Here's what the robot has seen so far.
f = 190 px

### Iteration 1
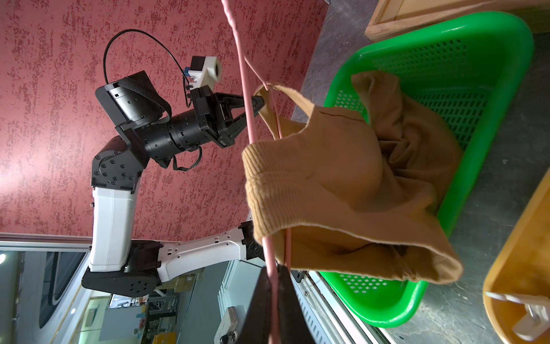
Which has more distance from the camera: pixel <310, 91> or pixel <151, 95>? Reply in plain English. Pixel <310, 91> lies farther out.
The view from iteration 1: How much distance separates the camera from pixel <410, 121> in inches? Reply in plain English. Approximately 12.5in.

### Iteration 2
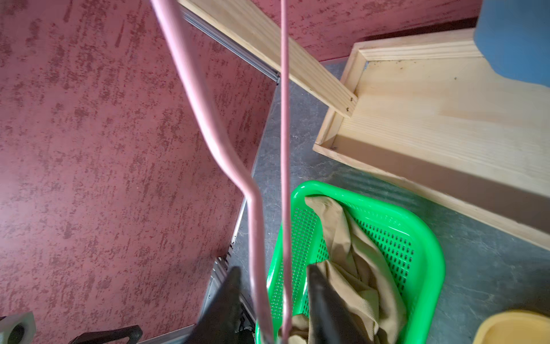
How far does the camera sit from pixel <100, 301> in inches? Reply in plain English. It's roughly 22.7in from the lens.
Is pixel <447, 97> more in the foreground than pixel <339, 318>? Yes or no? no
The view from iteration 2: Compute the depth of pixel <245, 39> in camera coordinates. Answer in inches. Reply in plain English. 10.2in.
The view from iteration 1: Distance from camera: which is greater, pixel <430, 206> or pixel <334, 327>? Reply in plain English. That's pixel <334, 327>.
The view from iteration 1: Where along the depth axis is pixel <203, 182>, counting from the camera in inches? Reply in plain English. Roughly 29.2in from the viewpoint.
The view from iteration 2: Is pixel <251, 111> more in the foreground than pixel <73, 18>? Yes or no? no
